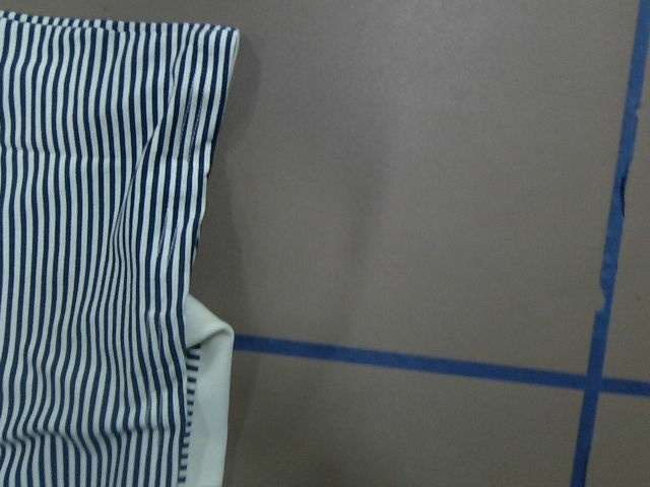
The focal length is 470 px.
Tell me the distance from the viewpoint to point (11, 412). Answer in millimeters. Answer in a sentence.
From where the picture was taken, point (11, 412) is about 258 millimeters away.
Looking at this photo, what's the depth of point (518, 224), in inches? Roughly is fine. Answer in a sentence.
The camera is separated from point (518, 224) by 11 inches.
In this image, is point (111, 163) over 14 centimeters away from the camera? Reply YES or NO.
YES
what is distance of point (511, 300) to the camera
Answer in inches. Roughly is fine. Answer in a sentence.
Point (511, 300) lies at roughly 11 inches from the camera.
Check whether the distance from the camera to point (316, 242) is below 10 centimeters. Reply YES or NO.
NO
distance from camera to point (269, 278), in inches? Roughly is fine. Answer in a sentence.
The depth of point (269, 278) is 11 inches.
